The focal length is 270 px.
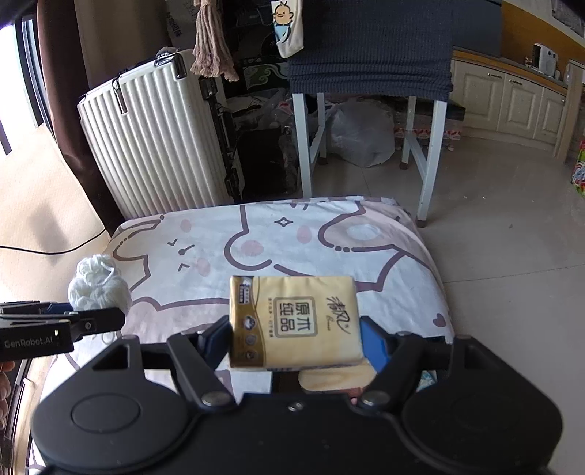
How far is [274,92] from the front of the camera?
101.6cm

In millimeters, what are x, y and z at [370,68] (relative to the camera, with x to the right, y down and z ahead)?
(153, -394, 466)

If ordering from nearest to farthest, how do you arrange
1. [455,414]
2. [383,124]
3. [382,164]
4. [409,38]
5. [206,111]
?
[455,414] → [409,38] → [206,111] → [383,124] → [382,164]

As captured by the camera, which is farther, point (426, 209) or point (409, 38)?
point (426, 209)

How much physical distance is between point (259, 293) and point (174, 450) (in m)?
0.098

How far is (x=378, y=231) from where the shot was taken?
1.677 feet

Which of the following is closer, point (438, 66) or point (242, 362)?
point (242, 362)

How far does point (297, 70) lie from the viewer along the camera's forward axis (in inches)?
19.91

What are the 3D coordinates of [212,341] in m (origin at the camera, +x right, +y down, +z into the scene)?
(-0.034, 0.035, 0.102)

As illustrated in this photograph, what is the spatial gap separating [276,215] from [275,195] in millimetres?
346

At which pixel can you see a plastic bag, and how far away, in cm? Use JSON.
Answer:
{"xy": [361, 132], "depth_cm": 94.8}

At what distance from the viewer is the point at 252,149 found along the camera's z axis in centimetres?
79.5

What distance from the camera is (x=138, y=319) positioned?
41.2 centimetres

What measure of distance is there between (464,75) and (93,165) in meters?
1.657

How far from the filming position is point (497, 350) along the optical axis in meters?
0.461

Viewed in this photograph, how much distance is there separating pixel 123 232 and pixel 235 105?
665mm

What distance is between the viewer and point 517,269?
602 mm

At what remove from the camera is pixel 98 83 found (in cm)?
49.5

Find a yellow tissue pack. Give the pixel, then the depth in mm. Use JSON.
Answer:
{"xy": [294, 322], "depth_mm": 129}
